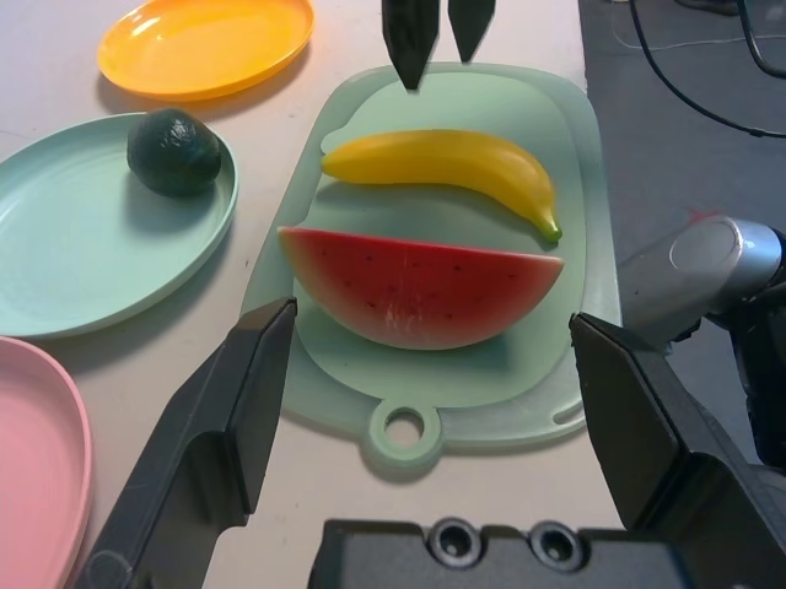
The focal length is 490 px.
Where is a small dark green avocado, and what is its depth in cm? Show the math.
Position in the image: (173, 152)
Endpoints: (144, 183), (203, 125)
Apparent span = sqrt((203 - 144)**2 + (183 - 125)**2) = 83 px
Real span ~ 5.6 cm
Depth = focal length * real span / apparent span = 490 * 5.6 / 83 = 33.1 cm
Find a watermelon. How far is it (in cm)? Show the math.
Position in the image: (413, 295)
Endpoints: (300, 281), (532, 308)
Apparent span = sqrt((532 - 300)**2 + (308 - 281)**2) = 234 px
Real span ~ 11.2 cm
Depth = focal length * real span / apparent span = 490 * 11.2 / 234 = 23.5 cm
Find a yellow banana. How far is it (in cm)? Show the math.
Position in the image: (482, 162)
Endpoints: (354, 140), (554, 197)
Apparent span = sqrt((554 - 354)**2 + (197 - 140)**2) = 208 px
Real span ~ 13.8 cm
Depth = focal length * real span / apparent span = 490 * 13.8 / 208 = 32.5 cm
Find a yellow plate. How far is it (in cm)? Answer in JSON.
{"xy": [173, 49], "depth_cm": 48.6}
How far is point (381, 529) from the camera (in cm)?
6.1
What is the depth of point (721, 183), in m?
1.44
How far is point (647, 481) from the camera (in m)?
0.09
